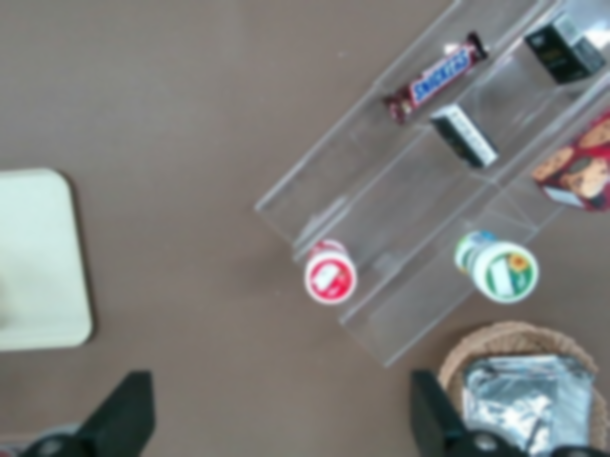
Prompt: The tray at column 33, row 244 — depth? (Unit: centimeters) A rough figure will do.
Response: Approximately 63 centimetres

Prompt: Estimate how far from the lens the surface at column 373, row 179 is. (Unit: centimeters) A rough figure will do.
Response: Approximately 60 centimetres

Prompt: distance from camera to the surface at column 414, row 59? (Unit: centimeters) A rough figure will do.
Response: Approximately 57 centimetres

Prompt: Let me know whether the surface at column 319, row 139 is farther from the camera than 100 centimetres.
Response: Nope

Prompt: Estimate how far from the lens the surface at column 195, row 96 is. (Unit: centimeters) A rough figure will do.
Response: Approximately 59 centimetres

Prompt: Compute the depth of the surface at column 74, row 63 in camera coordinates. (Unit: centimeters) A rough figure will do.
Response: Approximately 59 centimetres

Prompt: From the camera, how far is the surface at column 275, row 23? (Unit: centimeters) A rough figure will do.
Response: Approximately 57 centimetres

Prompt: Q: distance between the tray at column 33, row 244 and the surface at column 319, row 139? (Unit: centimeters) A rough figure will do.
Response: Approximately 42 centimetres

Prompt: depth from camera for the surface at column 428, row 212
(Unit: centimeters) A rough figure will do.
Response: Approximately 61 centimetres

